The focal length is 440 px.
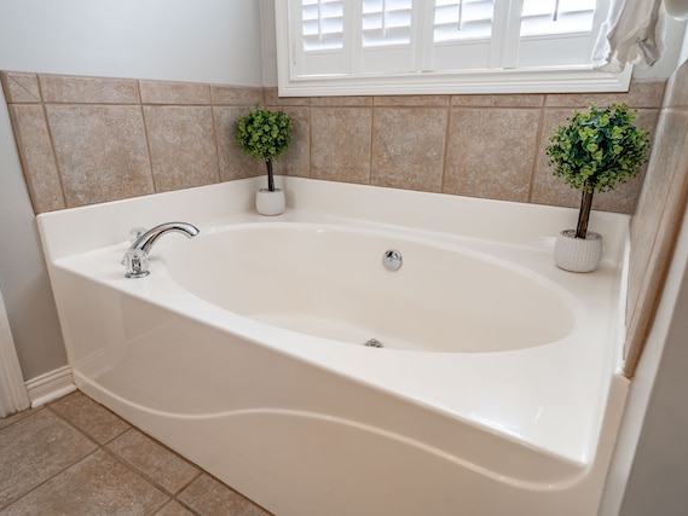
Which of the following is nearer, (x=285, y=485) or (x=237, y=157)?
(x=285, y=485)

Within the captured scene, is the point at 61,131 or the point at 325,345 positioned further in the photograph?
the point at 61,131

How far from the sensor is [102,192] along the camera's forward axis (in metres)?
1.56

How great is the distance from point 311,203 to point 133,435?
1184 mm

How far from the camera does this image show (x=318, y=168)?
2016 mm

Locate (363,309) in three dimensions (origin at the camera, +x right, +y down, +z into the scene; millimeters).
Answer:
(80, 214, 1814)

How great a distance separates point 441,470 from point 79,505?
98 centimetres

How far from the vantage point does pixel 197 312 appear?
1103mm

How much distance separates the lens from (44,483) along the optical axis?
122cm

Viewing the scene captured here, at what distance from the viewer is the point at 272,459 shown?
1030 mm

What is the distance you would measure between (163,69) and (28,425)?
1.32 m

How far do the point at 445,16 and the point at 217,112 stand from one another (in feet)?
3.24

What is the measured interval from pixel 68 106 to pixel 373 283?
121 centimetres

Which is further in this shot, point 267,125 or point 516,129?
point 267,125

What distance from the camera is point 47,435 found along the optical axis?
1389 millimetres

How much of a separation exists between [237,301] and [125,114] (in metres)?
0.82

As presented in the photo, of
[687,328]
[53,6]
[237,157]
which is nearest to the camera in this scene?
[687,328]

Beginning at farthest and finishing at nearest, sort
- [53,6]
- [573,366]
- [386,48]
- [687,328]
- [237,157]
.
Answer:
[237,157] > [386,48] > [53,6] > [573,366] > [687,328]

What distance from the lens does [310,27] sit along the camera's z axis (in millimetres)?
1854

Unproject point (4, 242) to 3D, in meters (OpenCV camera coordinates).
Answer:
(-1.04, -0.05, 1.35)

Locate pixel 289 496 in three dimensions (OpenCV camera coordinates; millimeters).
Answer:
(-127, 557, 1031)

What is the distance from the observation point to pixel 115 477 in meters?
1.24

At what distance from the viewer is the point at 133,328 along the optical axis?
4.18 feet
